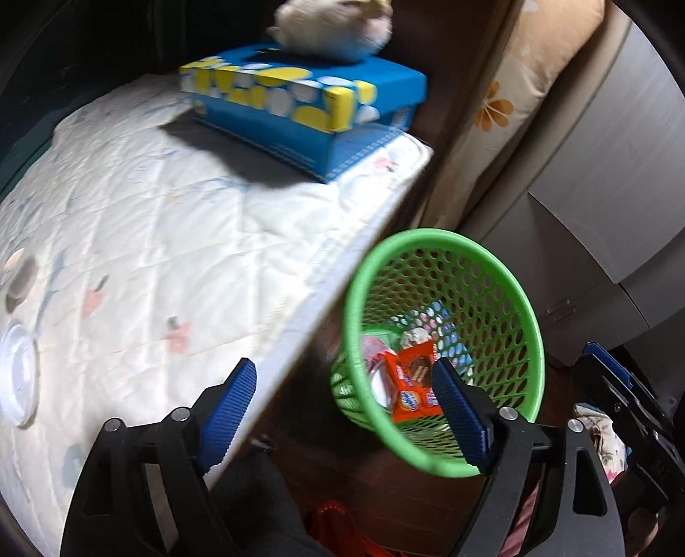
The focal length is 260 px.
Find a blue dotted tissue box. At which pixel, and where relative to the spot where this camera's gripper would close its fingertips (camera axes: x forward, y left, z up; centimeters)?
(308,102), offset (1.2, 2.2, 16.1)

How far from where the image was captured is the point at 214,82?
0.541 feet

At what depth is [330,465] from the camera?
595mm

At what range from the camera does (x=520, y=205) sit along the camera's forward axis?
18.37 inches

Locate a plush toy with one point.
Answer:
(334, 30)

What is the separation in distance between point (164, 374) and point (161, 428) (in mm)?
82

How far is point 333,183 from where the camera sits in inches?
8.27

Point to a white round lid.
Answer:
[16,372]

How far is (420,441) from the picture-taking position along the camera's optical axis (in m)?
0.304

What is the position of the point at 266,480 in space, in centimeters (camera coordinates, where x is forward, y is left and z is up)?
(28.9, 10.5, -26.3)

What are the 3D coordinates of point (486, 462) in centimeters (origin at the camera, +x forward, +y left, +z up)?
(5.7, -4.3, -5.1)

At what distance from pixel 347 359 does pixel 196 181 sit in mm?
202

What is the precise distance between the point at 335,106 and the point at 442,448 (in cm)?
33.5

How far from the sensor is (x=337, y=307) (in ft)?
0.731

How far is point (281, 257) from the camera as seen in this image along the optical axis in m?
0.173

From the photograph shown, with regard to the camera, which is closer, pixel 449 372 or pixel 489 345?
pixel 449 372

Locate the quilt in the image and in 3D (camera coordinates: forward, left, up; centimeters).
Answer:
(150, 236), at (16.6, 15.2, 4.4)

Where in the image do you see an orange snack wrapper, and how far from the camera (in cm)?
(413, 385), 36.2 cm

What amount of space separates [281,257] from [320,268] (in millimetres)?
27

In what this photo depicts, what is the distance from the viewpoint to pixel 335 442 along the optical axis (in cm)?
62.6

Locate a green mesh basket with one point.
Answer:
[445,253]

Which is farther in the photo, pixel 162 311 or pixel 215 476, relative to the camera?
pixel 162 311

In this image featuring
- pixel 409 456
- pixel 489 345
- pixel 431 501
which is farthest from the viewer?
pixel 431 501
